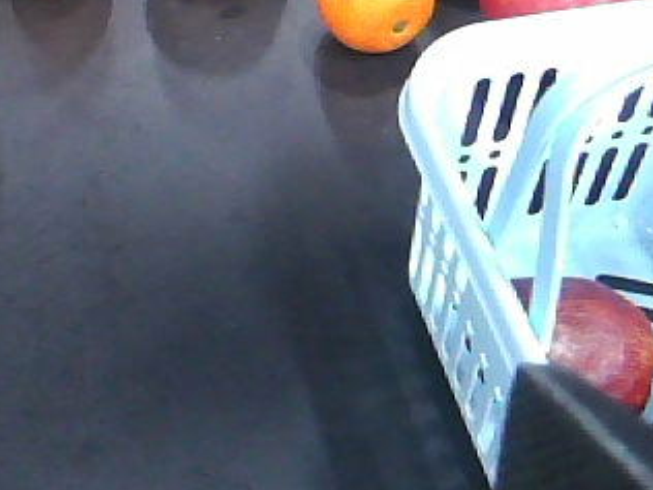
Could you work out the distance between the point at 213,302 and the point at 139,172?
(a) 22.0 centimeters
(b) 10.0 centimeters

b

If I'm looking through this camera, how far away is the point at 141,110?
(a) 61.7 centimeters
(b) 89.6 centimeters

a

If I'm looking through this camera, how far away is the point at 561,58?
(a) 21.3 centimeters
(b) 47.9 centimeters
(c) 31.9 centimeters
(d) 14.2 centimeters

b

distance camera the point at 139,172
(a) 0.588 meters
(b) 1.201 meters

a

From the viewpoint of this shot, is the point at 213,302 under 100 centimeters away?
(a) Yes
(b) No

a

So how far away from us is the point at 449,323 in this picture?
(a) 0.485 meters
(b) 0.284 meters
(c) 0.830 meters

a

